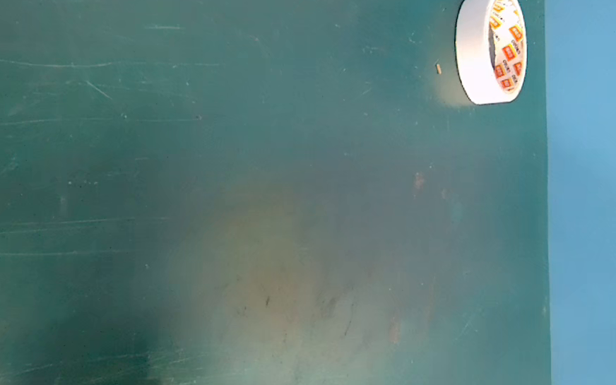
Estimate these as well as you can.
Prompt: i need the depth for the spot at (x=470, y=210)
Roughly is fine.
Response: Around 45 cm.

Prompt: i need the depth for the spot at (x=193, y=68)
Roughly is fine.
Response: Around 22 cm.

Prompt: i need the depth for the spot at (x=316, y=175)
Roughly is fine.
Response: Around 29 cm.

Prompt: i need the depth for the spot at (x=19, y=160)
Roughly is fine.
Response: Around 16 cm.

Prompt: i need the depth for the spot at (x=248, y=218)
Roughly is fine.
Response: Around 25 cm.

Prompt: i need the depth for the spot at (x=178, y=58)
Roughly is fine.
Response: Around 21 cm.

